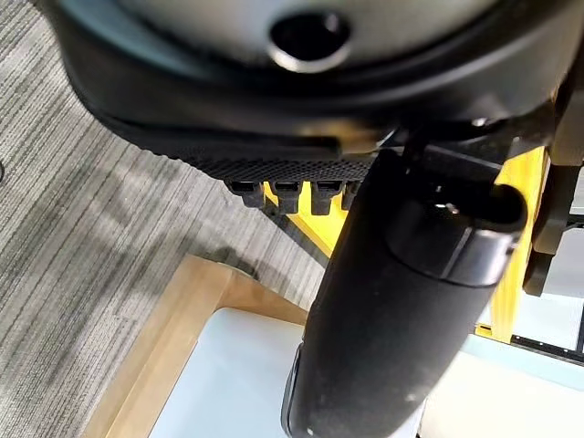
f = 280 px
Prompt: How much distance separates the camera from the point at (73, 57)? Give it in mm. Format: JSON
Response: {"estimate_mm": 45}

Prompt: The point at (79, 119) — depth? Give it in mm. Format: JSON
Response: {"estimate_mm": 453}

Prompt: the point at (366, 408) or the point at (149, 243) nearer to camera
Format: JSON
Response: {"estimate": "point at (366, 408)"}

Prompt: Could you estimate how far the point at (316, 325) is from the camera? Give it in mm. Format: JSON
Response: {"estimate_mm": 96}

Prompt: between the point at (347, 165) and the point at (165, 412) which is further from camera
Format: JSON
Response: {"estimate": "point at (165, 412)"}

